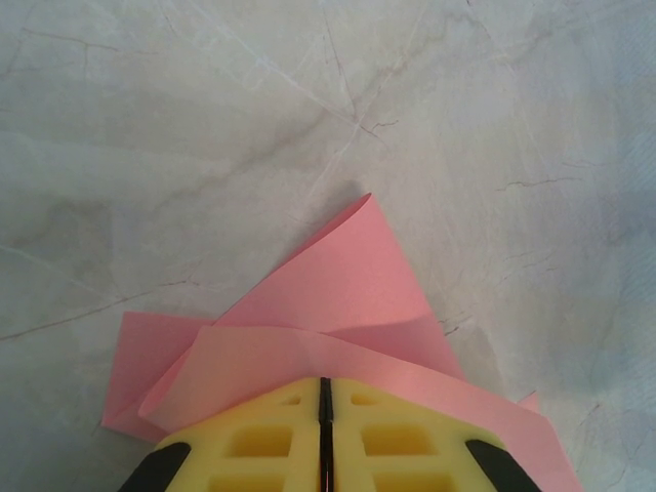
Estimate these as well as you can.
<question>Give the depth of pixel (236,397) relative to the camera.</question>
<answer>8.1 centimeters</answer>
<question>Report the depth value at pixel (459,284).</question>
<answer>13.0 centimeters</answer>
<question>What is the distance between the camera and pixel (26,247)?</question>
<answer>6.3 centimeters</answer>
